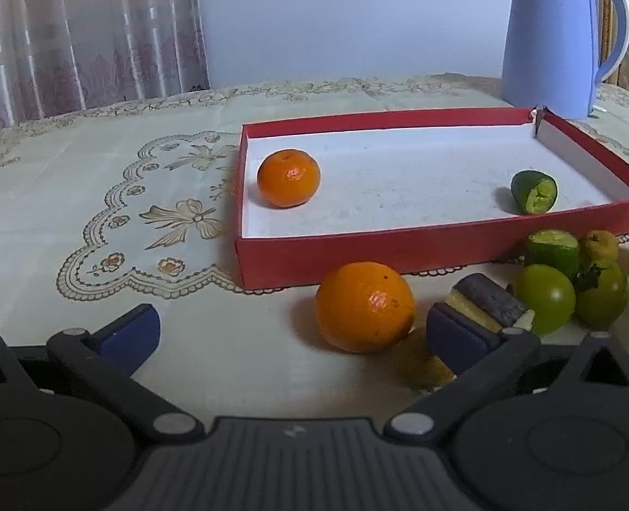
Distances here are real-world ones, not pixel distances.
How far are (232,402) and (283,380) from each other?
0.024 meters

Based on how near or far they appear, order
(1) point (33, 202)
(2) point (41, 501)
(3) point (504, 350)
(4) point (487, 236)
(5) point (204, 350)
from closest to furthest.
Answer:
(2) point (41, 501) < (3) point (504, 350) < (5) point (204, 350) < (4) point (487, 236) < (1) point (33, 202)

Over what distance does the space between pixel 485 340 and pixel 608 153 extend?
0.299 m

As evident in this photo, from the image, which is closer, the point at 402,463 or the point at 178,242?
the point at 402,463

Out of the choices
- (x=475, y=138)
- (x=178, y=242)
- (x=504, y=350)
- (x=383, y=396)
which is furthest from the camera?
(x=475, y=138)

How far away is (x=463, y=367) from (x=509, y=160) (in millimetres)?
292

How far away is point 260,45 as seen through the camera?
1143mm

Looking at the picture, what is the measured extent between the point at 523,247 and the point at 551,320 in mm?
65

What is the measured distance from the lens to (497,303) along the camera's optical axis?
0.521 feet

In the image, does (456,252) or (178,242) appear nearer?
(456,252)

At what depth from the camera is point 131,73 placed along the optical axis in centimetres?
100.6

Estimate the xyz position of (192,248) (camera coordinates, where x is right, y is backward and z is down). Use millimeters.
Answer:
(-77, -251, -3)

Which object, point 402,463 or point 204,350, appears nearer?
point 402,463

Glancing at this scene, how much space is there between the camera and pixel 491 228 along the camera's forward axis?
0.209 metres

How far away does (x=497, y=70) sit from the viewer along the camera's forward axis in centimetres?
101.7

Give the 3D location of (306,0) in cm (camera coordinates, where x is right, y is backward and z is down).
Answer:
(-1.6, -102.4, -74.5)

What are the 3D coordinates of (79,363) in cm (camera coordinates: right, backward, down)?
(-5.2, -7.8, 2.6)

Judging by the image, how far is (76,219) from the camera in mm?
286

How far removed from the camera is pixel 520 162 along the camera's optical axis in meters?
0.337

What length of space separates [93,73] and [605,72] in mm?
1067

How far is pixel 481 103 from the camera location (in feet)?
1.691

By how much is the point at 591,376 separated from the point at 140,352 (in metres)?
0.131

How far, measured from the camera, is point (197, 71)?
48.38 inches
